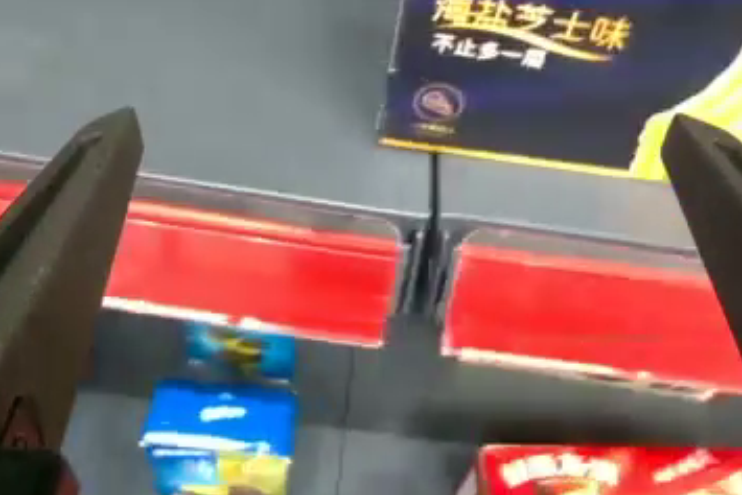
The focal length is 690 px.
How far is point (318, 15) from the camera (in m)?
0.297
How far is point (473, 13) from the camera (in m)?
0.207
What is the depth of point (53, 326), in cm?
8.6
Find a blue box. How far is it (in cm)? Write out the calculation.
Pixel: (216, 439)
Edge pixels: (140, 443), (290, 452)
Apparent size = √((290 − 140)² + (452 − 443)²) = 150 px
True size ≈ 9.8 cm
Distance = focal length × true size ÷ apparent size = 690 × 9.8 ÷ 150 = 45.1 cm
